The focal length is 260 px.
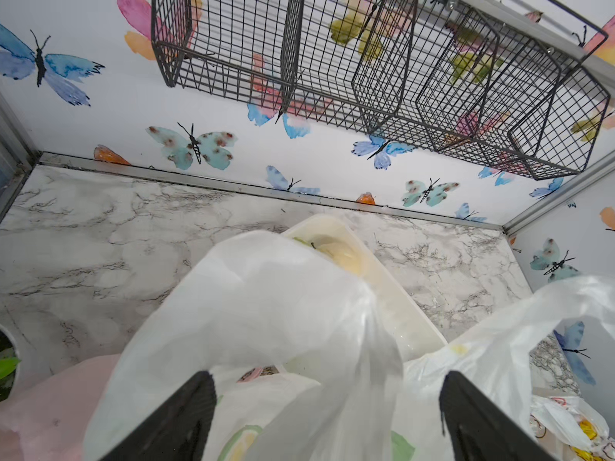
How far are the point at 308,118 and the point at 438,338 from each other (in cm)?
43.2

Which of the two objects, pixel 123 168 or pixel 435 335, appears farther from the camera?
pixel 123 168

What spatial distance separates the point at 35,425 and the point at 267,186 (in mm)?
470

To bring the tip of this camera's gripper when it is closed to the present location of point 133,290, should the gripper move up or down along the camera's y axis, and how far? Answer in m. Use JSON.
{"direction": "down", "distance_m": 0.033}

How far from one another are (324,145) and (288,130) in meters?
0.08

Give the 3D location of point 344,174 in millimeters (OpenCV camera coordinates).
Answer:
(86, -118, 588)

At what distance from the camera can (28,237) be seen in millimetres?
408

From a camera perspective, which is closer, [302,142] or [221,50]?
[221,50]

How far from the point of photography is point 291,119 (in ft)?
1.55

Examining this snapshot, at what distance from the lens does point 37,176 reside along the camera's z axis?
1.502ft

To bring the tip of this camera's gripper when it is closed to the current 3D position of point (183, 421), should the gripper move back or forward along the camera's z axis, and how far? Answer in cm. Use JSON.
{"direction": "back", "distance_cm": 1.9}

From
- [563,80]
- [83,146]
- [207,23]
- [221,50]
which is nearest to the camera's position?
[207,23]

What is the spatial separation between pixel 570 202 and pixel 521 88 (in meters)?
0.48

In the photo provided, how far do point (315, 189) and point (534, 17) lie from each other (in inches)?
17.54

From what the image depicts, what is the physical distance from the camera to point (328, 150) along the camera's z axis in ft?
1.74

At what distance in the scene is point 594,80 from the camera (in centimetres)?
35.7

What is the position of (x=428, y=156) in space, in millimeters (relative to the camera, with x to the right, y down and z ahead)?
(272, -154, 561)

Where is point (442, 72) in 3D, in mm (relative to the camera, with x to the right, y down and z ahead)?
(216, -235, 403)

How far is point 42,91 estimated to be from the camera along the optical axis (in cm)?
41.2

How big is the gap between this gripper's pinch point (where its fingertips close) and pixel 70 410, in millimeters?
251

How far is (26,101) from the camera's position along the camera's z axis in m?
0.42

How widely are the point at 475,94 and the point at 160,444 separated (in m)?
0.57

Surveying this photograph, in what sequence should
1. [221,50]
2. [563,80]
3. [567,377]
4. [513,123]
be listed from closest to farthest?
[221,50]
[563,80]
[513,123]
[567,377]

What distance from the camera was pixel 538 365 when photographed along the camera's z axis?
55.1 centimetres

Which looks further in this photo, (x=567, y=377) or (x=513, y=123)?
(x=567, y=377)

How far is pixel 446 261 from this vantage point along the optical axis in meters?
0.63

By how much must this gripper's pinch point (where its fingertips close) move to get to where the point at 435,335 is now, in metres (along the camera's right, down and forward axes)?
(0.219, 0.121, 0.342)
